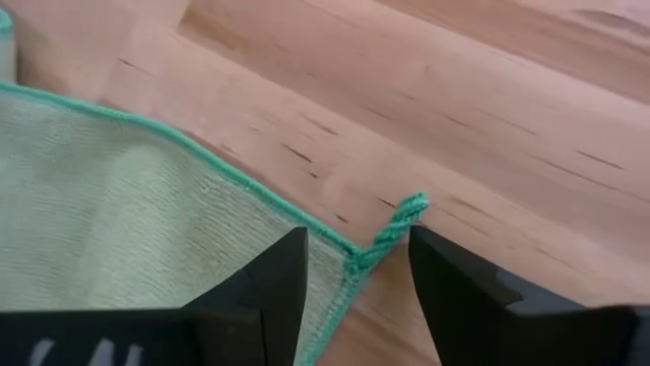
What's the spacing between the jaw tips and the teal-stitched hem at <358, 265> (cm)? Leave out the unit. 1.6
